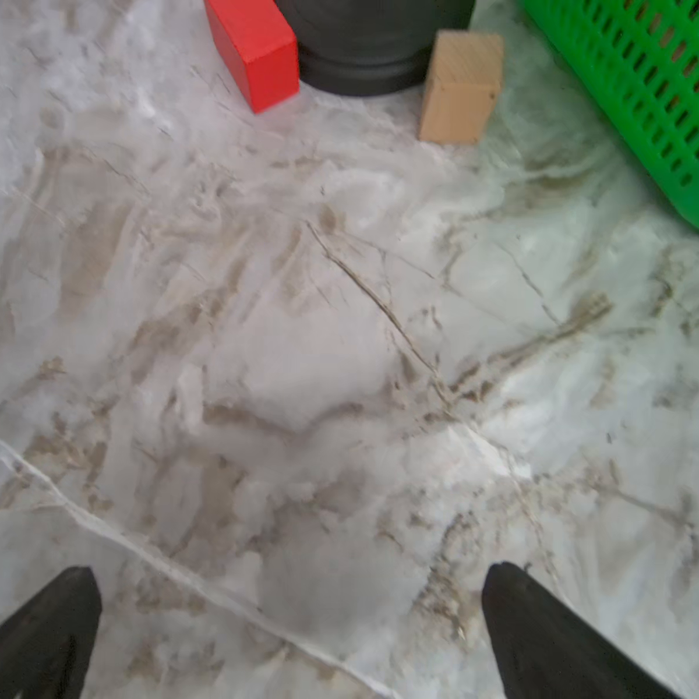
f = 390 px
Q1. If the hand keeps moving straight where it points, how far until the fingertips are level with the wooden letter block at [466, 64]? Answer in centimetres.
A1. 14.4 cm.

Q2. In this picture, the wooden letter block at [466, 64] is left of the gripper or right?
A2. Right.

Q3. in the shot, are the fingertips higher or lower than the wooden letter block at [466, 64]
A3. Lower.

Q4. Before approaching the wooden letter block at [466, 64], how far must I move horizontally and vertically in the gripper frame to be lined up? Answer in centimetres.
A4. Right 7.4 cm, up 11.9 cm.

